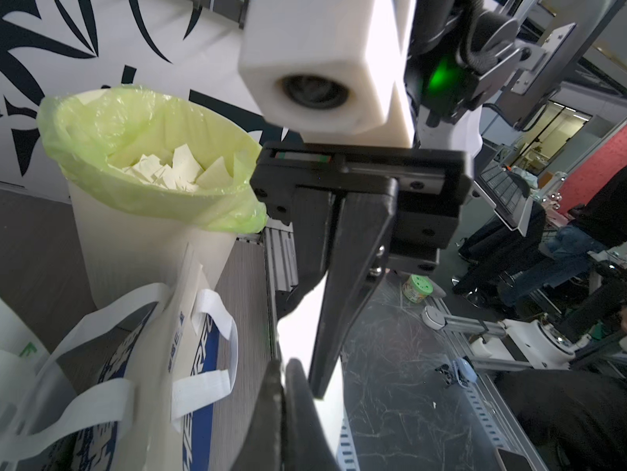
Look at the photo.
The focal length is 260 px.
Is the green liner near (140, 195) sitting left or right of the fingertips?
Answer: Left, no doubt.
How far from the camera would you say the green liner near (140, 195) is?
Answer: Estimated at 26.9 centimetres.
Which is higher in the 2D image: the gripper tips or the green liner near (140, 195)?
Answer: The green liner near (140, 195) is higher in the 2D image.
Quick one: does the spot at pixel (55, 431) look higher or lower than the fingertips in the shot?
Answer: In the shot, the spot at pixel (55, 431) appears lower than the fingertips.
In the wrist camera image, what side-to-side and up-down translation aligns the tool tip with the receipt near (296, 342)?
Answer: 0.6 centimetres right and 0.8 centimetres up in the gripper's own frame.
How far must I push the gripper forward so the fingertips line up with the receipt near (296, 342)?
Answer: Roughly 0.7 centimetres ahead of the tips.
